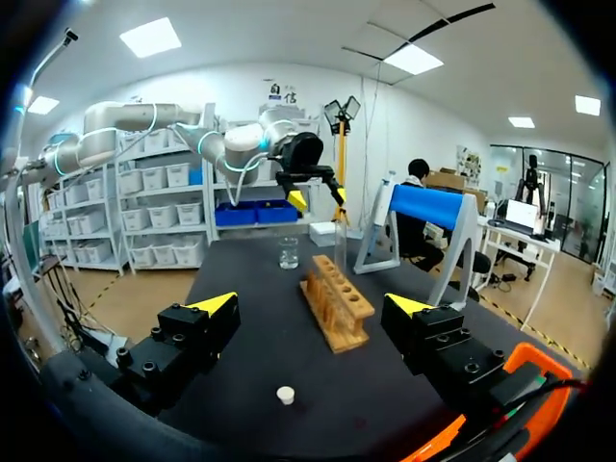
What's the distance from my viewpoint to the spot at (440, 91) (m)? Tell me briefly.

The depth of the spot at (440, 91) is 2.40 m.

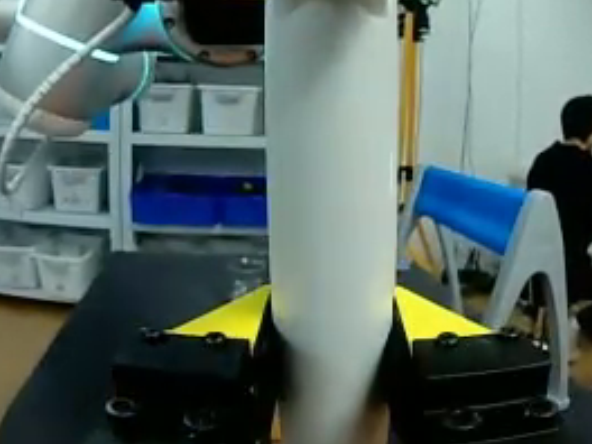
What's the distance from my viewpoint to the pipette @ (333, 158) (m)? Tell me briefly.

The depth of the pipette @ (333, 158) is 0.08 m.

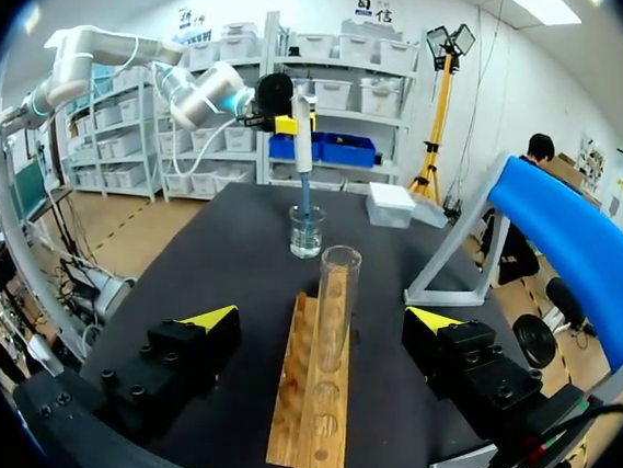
What's the distance from my viewpoint to the tip box @ (390, 205) (m)? Tell me briefly.

The depth of the tip box @ (390, 205) is 0.52 m.

